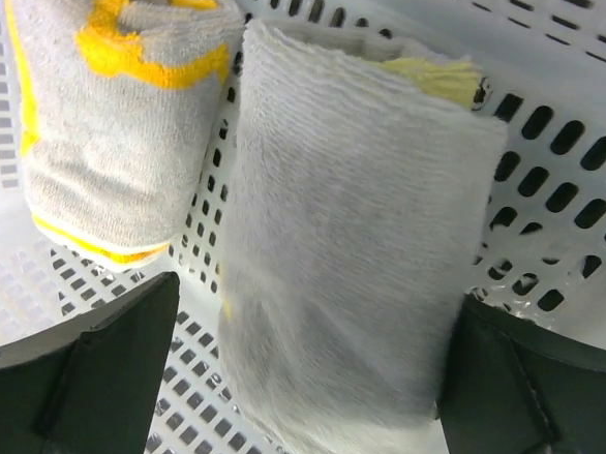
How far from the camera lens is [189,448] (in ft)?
0.645

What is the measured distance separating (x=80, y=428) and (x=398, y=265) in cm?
7.9

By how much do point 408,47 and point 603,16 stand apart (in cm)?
5.1

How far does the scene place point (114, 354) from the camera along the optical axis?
0.097 metres

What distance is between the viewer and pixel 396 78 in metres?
0.088

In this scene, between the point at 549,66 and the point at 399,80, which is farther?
the point at 549,66

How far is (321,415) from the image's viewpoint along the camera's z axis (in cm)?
11.1

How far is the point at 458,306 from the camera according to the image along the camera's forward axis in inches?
4.12

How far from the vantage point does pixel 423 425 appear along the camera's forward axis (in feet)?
0.363

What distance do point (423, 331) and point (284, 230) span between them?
0.044 metres

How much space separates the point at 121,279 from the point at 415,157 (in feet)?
0.703

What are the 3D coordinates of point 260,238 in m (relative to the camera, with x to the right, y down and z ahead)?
(-0.012, 0.003, 0.113)

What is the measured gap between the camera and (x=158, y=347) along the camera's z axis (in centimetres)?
12.7

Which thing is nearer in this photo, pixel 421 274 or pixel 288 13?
pixel 421 274

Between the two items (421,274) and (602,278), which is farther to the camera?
(602,278)

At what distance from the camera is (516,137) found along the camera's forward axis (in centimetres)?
12.9

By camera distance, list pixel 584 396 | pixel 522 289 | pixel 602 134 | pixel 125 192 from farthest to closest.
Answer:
pixel 125 192 → pixel 522 289 → pixel 602 134 → pixel 584 396

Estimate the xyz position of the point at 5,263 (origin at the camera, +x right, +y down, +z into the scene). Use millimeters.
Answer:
(-180, 22, 240)

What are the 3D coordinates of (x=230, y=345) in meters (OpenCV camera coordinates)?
(-0.023, 0.038, 0.129)

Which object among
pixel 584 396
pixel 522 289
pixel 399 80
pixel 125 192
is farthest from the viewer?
pixel 125 192

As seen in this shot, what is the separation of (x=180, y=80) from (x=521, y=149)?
0.120 meters

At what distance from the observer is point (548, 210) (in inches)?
5.14

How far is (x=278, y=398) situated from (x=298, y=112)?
3.16 inches
